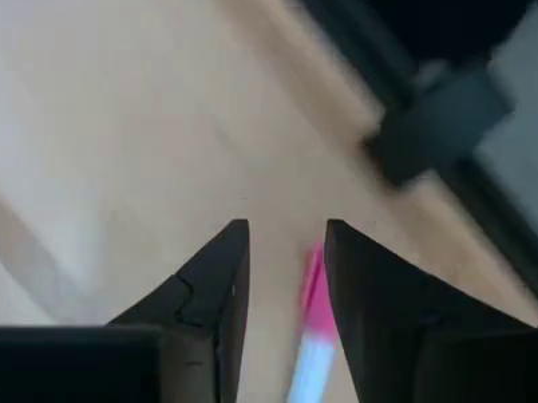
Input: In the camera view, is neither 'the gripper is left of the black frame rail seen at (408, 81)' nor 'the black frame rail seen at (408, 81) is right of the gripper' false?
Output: yes
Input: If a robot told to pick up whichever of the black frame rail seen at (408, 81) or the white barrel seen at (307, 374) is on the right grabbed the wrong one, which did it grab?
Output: the white barrel
